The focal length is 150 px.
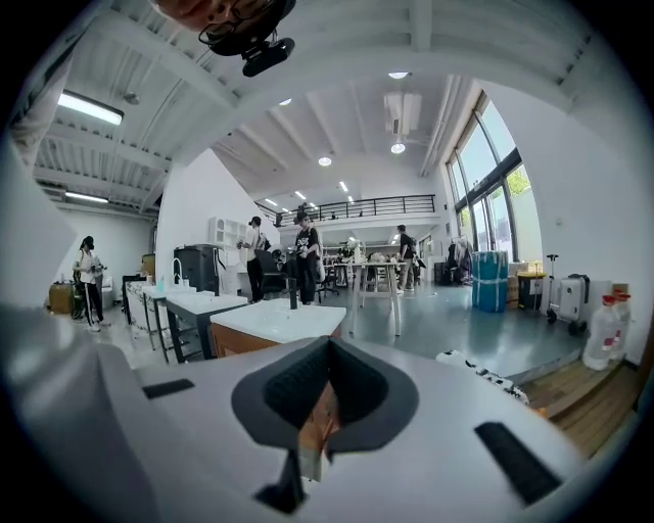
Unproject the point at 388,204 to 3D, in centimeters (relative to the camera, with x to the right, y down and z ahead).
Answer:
(245.9, -242.4, 616.0)

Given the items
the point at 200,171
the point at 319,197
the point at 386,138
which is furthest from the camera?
the point at 319,197

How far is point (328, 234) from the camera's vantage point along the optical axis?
7.40 meters

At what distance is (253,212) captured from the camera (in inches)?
178.96

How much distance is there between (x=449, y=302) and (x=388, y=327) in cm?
171.5

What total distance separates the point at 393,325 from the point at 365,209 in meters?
5.67

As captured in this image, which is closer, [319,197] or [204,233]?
[204,233]

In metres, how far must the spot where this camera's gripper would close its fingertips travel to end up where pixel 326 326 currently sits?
0.57

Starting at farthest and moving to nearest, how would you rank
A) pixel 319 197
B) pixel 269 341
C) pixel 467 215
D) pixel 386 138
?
pixel 319 197 → pixel 386 138 → pixel 467 215 → pixel 269 341

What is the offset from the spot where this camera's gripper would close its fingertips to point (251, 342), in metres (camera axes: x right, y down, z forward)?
(-0.322, 0.284, 0.449)

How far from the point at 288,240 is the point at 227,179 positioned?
14.340 ft

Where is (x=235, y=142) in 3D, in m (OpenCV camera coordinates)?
(-3.982, -4.957, 4.860)

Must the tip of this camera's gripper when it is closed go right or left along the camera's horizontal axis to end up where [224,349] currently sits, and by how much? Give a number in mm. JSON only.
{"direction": "left", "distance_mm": 536}

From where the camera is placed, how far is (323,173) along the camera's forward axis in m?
6.54

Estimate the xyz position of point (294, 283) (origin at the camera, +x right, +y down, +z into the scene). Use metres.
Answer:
(-0.213, 0.129, 0.883)

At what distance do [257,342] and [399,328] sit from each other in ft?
4.56

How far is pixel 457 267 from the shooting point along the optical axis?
4112 mm

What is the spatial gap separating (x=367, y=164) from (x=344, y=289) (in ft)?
17.95

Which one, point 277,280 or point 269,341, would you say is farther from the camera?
point 277,280

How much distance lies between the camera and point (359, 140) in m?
5.41

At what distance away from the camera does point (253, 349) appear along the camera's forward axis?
55.3 cm

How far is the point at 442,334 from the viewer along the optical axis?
1321 millimetres

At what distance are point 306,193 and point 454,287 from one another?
713.9 centimetres

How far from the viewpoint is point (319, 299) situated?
3.41m

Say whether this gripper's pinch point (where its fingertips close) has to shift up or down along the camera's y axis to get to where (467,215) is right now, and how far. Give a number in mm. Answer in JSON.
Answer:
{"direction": "up", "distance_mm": 1558}

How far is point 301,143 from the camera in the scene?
5.57 meters

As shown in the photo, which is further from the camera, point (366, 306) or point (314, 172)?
point (314, 172)
